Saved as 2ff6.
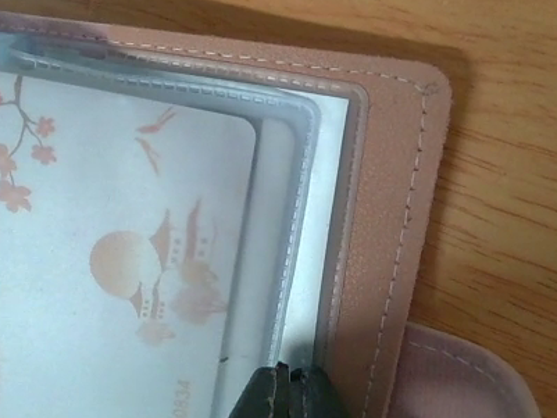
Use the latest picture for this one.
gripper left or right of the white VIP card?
right

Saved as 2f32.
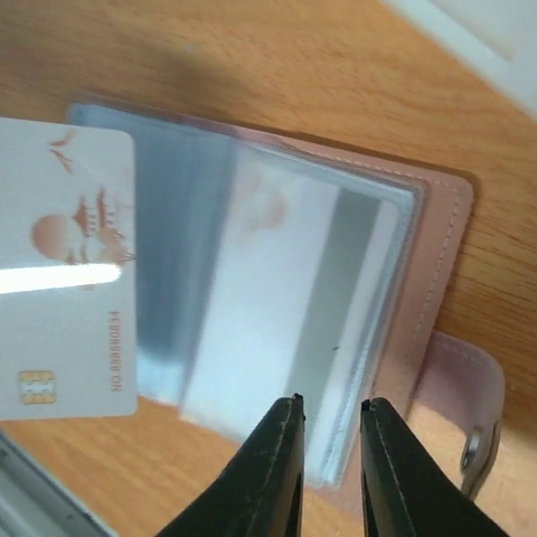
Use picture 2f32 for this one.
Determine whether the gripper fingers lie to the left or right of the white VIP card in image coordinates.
right

